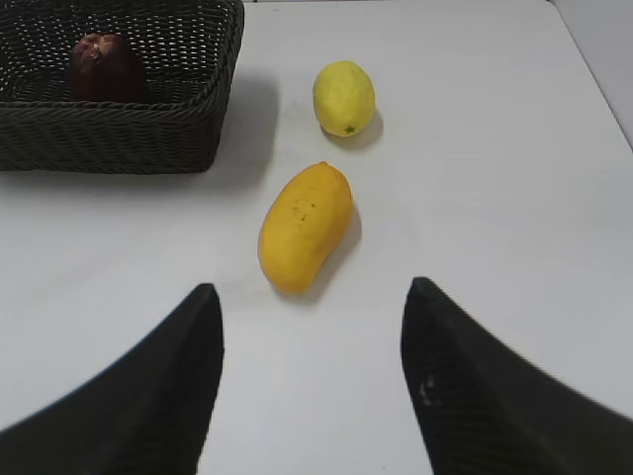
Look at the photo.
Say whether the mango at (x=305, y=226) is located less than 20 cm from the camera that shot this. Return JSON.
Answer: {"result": false}
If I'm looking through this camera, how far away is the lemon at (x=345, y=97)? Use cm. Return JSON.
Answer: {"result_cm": 44.7}
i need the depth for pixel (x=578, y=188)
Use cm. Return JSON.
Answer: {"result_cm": 43.4}
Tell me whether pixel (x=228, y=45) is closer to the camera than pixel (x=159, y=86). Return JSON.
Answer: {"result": true}
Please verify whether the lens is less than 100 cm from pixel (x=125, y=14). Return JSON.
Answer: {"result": true}
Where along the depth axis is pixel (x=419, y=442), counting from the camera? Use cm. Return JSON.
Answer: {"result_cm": 31.2}
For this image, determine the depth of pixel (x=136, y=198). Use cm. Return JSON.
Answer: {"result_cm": 44.7}
